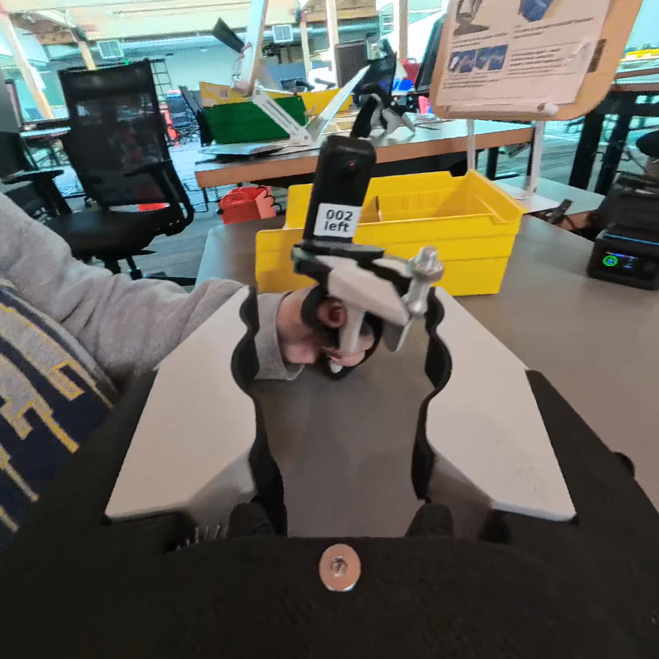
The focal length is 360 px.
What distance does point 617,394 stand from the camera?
11.06 inches

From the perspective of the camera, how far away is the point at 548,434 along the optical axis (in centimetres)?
7.3

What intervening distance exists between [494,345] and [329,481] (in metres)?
0.190

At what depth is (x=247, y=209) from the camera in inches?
94.23

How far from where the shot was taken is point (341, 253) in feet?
0.899

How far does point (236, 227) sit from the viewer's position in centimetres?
73.7

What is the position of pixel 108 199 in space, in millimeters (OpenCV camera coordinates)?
(-1045, -620, 1719)

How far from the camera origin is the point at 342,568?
5.4 centimetres

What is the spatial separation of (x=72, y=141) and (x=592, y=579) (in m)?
2.172

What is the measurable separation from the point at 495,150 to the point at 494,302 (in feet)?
9.794

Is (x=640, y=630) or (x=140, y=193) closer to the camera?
(x=640, y=630)

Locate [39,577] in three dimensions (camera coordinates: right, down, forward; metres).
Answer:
(-0.043, 0.036, 0.056)

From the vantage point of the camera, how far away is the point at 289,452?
10.87 inches

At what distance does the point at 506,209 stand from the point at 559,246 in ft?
0.577

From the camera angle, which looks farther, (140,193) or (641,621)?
(140,193)

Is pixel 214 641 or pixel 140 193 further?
pixel 140 193

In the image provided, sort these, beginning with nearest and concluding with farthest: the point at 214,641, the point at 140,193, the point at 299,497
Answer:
the point at 214,641 < the point at 299,497 < the point at 140,193

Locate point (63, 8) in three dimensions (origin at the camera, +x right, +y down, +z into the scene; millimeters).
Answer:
(-3587, -4358, 4851)

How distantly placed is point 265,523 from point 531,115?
27.90 inches

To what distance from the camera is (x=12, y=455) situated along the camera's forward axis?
0.656ft

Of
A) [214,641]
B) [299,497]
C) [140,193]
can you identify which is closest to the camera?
[214,641]

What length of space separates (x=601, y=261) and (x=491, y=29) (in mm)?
482

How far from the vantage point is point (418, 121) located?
1.060m
